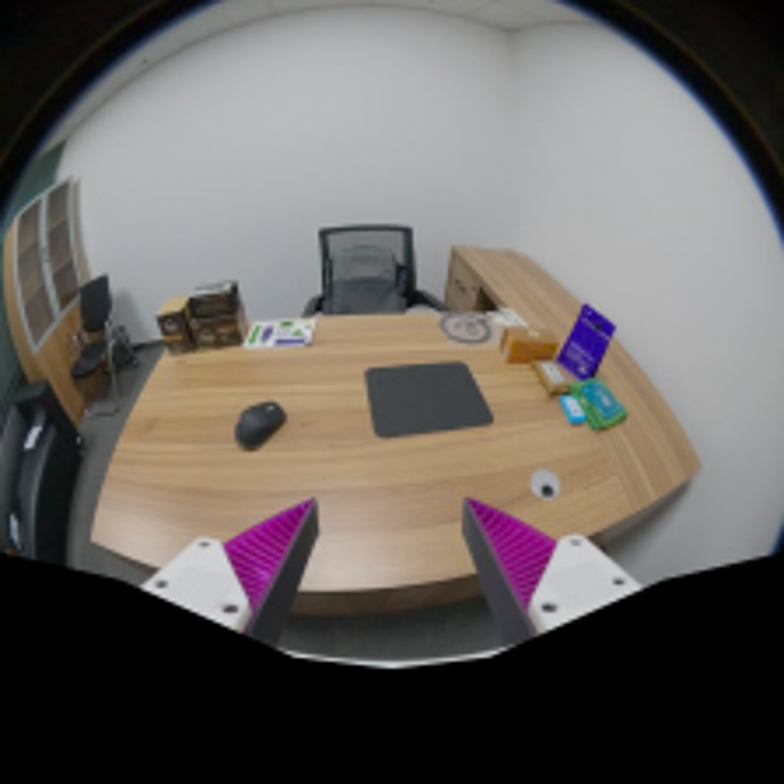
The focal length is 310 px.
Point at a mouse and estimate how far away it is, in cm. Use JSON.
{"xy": [257, 421], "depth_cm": 54.0}
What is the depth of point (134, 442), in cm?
50.5
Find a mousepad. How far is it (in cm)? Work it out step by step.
Location: (404, 397)
Edges: (373, 403), (481, 393)
Apparent span = √((481 - 373)² + (403 - 393)²) = 108 px
Actual span ≈ 24.8 cm
Depth = focal length · actual span / apparent span = 310 · 24.8 / 108 = 71.2 cm
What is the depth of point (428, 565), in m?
0.411
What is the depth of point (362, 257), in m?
1.161
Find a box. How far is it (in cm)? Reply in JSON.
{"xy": [519, 344], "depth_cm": 74.0}
